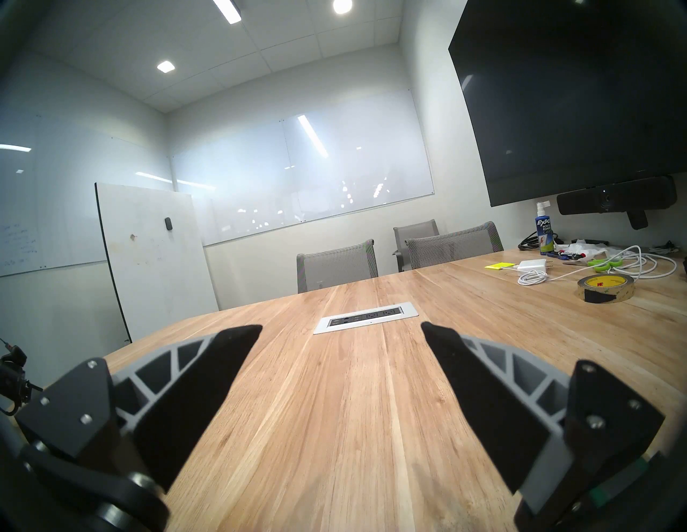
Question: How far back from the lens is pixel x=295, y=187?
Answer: 302.1cm

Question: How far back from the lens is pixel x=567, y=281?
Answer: 54.1cm

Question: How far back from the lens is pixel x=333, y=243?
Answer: 303.2cm

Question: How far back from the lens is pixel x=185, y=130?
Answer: 309.8cm

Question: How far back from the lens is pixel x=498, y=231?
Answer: 164.6cm

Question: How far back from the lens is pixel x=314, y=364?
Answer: 45.0cm

